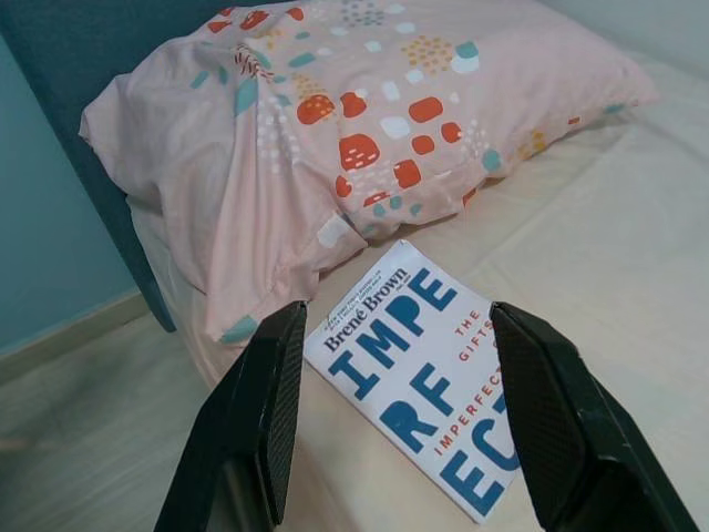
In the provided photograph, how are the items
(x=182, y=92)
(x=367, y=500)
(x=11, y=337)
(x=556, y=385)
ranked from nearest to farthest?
(x=556, y=385), (x=367, y=500), (x=182, y=92), (x=11, y=337)

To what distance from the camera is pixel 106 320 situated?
864 millimetres

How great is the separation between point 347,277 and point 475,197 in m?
0.20

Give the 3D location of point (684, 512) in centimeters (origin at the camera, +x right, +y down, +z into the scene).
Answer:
(4.5, 3.5, 6.2)

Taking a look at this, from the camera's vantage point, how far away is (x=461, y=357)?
37.0cm

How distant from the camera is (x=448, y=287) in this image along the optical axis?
405 millimetres

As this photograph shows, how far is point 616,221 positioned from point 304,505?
1.477 ft

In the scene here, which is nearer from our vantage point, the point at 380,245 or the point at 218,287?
the point at 218,287

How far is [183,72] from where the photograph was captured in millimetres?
456

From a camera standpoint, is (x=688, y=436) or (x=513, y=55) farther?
(x=513, y=55)

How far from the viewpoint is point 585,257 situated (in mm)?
484

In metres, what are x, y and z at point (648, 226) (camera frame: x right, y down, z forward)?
(0.337, -0.039, 0.514)

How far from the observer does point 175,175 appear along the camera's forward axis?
0.41 metres

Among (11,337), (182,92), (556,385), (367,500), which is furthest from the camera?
(11,337)

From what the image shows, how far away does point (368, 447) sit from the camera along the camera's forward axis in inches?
13.97

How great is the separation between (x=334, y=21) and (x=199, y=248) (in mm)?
282

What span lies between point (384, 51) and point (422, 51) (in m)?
0.04

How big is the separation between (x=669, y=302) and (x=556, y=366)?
0.47 metres

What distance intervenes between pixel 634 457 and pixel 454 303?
33.4cm

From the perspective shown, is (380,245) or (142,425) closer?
(380,245)

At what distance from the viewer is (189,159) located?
1.325ft

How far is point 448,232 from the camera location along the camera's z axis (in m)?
0.50

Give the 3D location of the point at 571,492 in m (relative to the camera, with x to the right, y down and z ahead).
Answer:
(0.035, 0.037, 0.072)
